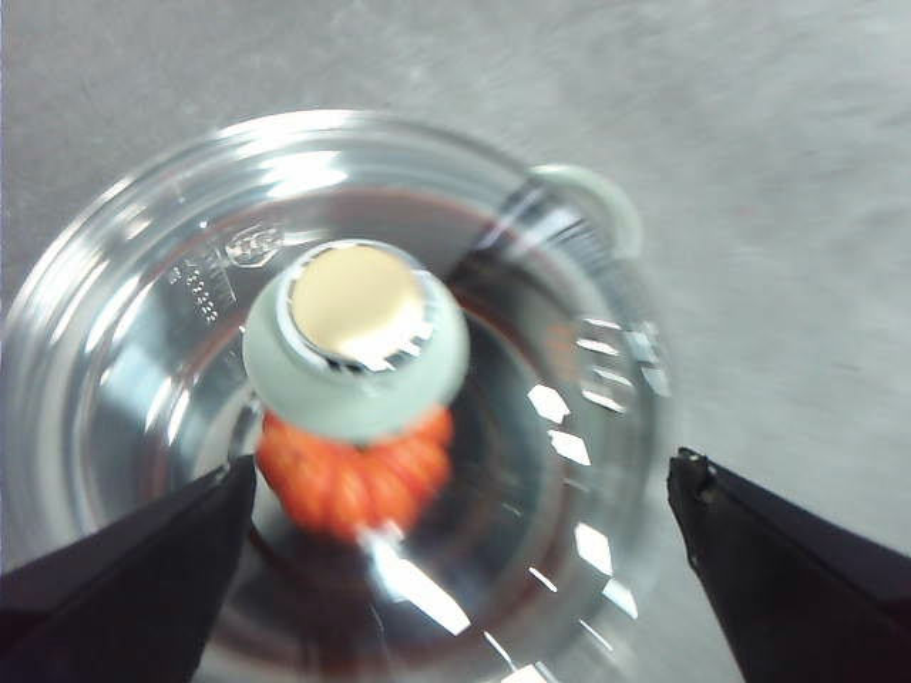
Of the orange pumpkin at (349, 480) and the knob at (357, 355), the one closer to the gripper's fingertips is the knob.
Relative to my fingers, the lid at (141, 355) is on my left.
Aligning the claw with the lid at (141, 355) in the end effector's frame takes 0.129 m to the left and 0.024 m down.
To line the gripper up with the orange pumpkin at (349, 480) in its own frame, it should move 0.047 m to the left and 0.073 m down.
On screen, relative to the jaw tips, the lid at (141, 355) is higher.
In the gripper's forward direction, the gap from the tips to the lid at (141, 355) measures 0.126 m.
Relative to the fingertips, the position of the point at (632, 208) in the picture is higher.
